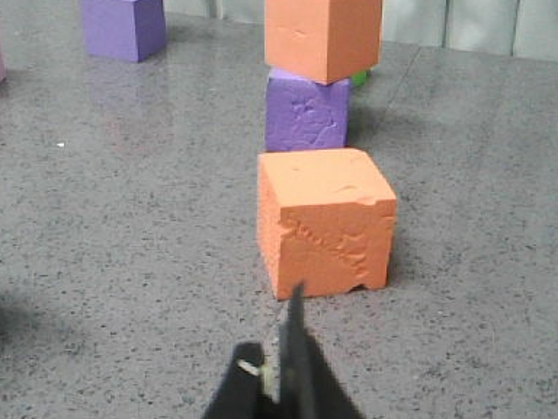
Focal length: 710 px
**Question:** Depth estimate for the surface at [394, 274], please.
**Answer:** about 16.2 inches

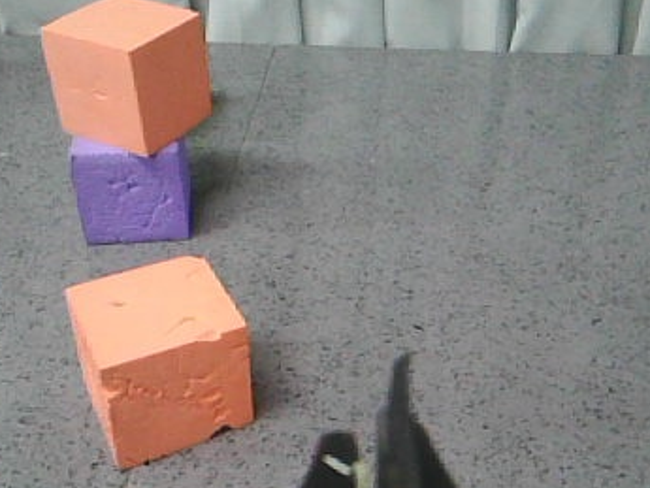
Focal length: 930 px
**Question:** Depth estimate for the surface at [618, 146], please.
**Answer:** about 24.9 inches

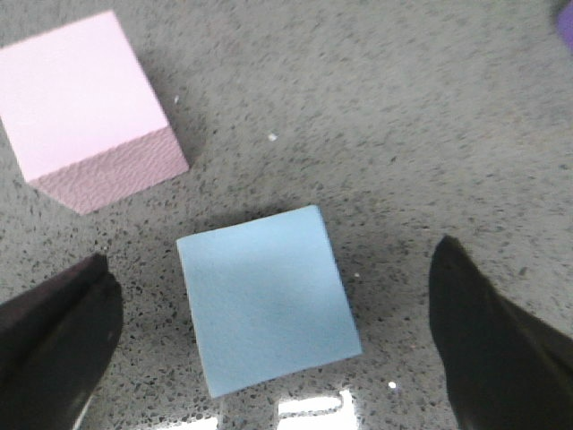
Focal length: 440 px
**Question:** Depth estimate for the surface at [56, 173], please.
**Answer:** about 6.9 inches

